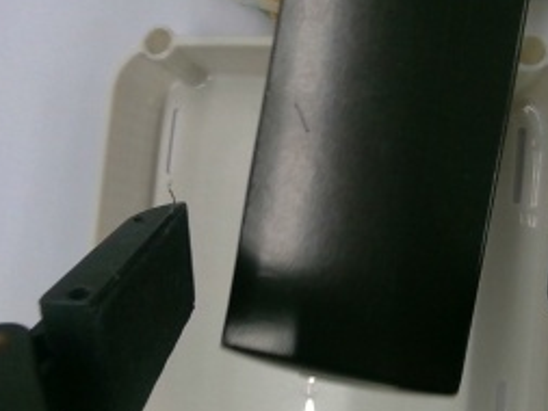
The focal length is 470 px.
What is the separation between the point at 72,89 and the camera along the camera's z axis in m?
0.276

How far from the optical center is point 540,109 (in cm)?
19.7

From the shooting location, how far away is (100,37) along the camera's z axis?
0.273 m

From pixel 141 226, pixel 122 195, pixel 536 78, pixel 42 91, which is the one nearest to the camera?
pixel 141 226

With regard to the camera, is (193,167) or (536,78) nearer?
(536,78)

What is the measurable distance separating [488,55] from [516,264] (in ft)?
0.476

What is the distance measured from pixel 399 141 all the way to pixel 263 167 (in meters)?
0.029

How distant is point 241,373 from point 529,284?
144mm

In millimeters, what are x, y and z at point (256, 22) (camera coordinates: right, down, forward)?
(-9, -96, 247)

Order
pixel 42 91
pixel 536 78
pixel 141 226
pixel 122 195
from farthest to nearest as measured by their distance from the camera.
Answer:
pixel 42 91 → pixel 122 195 → pixel 536 78 → pixel 141 226

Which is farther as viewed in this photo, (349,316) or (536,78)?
(536,78)

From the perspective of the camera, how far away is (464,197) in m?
0.089

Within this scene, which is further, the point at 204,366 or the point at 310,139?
the point at 204,366

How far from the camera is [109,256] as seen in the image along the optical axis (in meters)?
0.077

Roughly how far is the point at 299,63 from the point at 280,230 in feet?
0.115

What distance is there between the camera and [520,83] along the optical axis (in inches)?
7.28

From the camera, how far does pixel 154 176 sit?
25.6 centimetres

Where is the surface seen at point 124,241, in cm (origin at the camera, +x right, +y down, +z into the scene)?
(-2.5, 0.6, 8.3)

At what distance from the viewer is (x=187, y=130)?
253 mm

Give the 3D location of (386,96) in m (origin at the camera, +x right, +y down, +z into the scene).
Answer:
(0.023, -0.022, 0.093)

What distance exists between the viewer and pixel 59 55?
28.0cm

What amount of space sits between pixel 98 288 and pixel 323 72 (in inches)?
2.34

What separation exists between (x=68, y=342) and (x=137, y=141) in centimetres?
18.9
